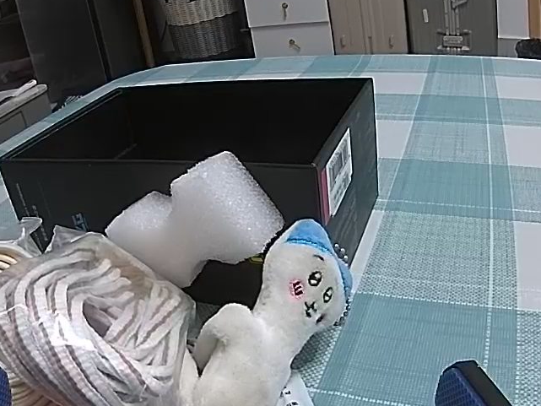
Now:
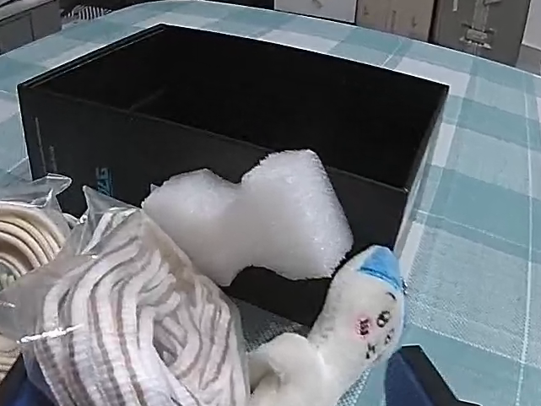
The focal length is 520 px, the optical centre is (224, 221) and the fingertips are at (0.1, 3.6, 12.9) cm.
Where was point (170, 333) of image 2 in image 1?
[106, 312]
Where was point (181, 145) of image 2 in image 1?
[133, 177]
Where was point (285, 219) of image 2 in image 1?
[209, 210]
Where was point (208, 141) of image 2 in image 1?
[152, 168]
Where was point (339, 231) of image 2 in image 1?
[266, 214]
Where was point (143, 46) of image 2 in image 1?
[105, 110]
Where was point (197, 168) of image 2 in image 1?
[147, 193]
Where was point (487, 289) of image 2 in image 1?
[450, 252]
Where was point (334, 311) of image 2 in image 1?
[268, 280]
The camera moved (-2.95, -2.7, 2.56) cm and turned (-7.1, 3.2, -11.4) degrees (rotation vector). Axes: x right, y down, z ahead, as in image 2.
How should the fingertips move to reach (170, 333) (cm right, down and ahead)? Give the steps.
In image 1: (106, 312)
Lens distortion: small
Without the rotation = (106, 312) rotated by (7.1, -3.2, 11.4) degrees = (67, 220)
Parallax in y = 220 - 333 = -113 px
Pixels from centre = 220 - 221 = -1 px
Depth = (focal length * move down - pixels from centre * move ahead) / parallax = (520 * (-2.7) - (-1) * 2.56) / (-113) = (-1404 - (-2.56)) / (-113) = -1401.44 / (-113) = 12.4 cm
Right of the camera = (x - centre x) * depth / focal length = (170 - 224) * 12.4 / 520 = -1.3 cm
Down from the camera = (y - centre y) * depth / focal length = (333 - 221) * 12.4 / 520 = 2.7 cm
From the fingertips = (right, down, depth) - fingertips = (-1.3, 2.7, 12.4) - (0.1, 3.6, 12.9) = (-1.4, -0.9, -0.5) cm
Would the fingertips close on that exact spot? maybe
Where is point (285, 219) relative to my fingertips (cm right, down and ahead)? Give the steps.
In image 1: (209, 210)
Lens distortion: small
Without the rotation = (209, 210) rotated by (7.1, -3.2, 11.4) degrees = (189, 140)
Parallax in x = 189 - 285 = -96 px
Pixels from centre = 189 - 224 = -35 px
Depth = (focal length * move right - pixels from centre * move ahead) / parallax = (520 * (-2.95) - (-35) * 2.56) / (-96) = (-1534 - (-89.6)) / (-96) = -1444.4 / (-96) = 15.0 cm
Right of the camera = (x - centre x) * depth / focal length = (285 - 224) * 15.0 / 520 = 1.8 cm
Down from the camera = (y - centre y) * depth / focal length = (219 - 221) * 15.0 / 520 = -0.1 cm
From the fingertips = (right, down, depth) - fingertips = (1.8, -0.1, 15.0) - (0.1, 3.6, 12.9) = (1.7, -3.7, 2.1) cm
Would the fingertips close on that exact spot? no
